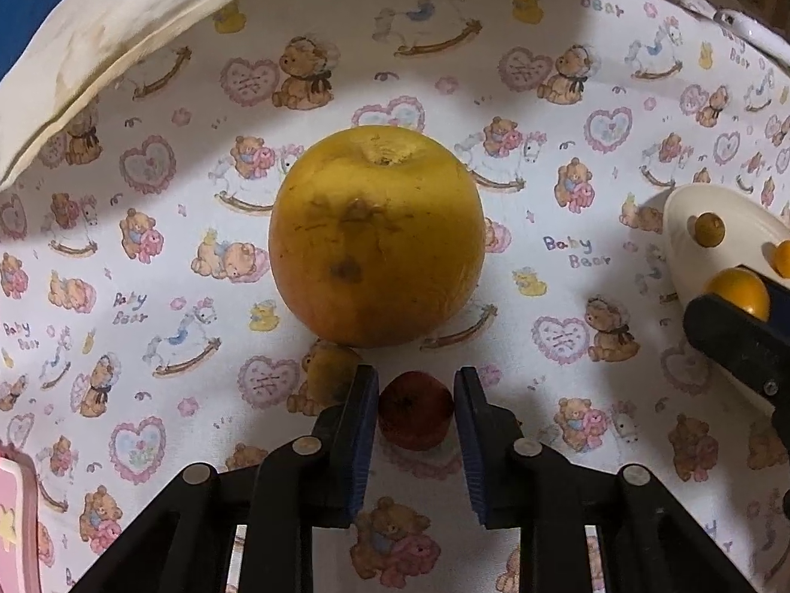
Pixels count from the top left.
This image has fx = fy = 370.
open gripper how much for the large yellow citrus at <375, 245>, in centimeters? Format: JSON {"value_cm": 7.7}
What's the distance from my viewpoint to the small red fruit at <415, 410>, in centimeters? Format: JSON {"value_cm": 11.6}
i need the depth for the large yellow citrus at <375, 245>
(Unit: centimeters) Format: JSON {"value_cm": 10.9}
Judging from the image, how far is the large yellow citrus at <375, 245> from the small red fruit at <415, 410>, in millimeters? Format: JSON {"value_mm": 55}
